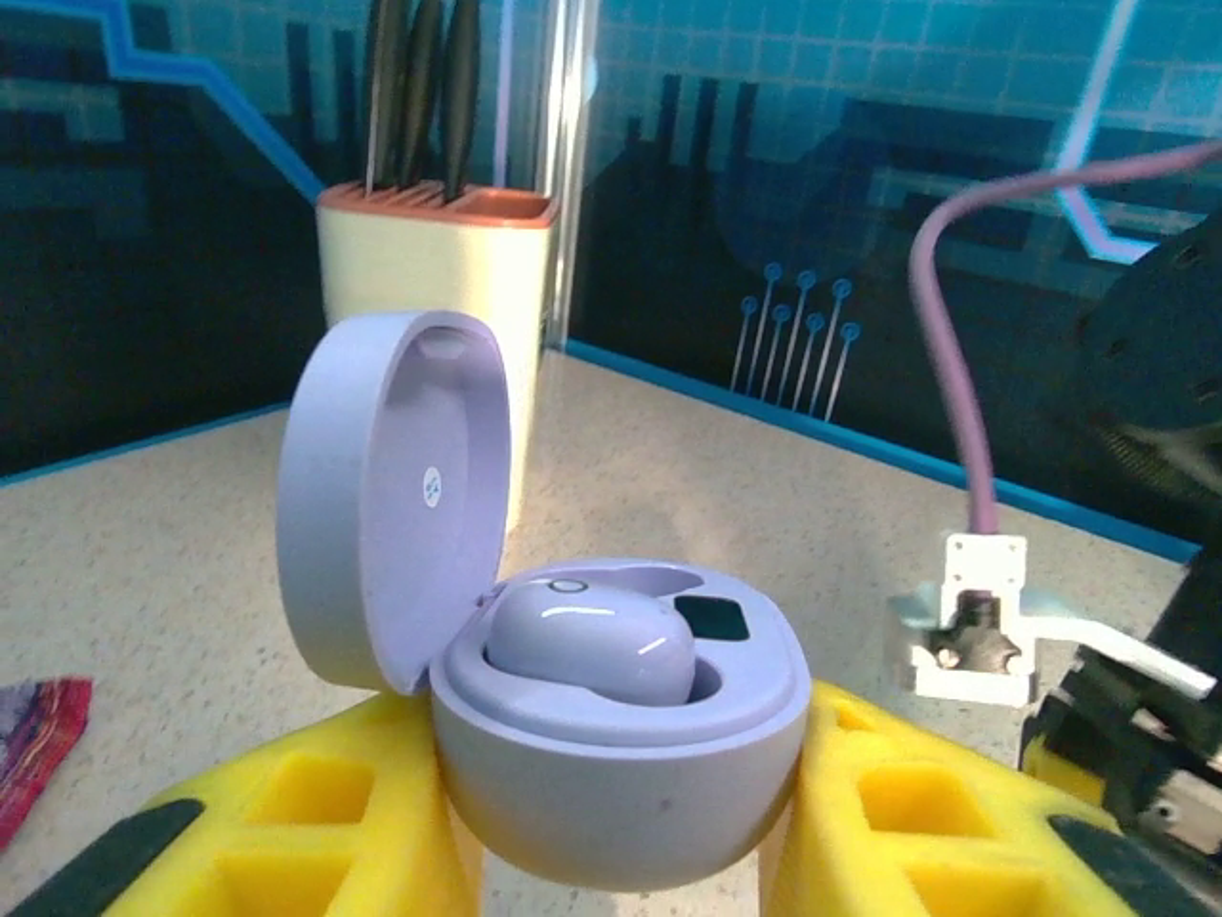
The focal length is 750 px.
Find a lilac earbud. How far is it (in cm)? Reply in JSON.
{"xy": [613, 640], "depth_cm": 6.9}
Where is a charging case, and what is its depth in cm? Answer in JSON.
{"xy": [592, 791], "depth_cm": 6.0}
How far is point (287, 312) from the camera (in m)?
0.65
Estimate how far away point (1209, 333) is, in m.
0.17
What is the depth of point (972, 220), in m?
0.64
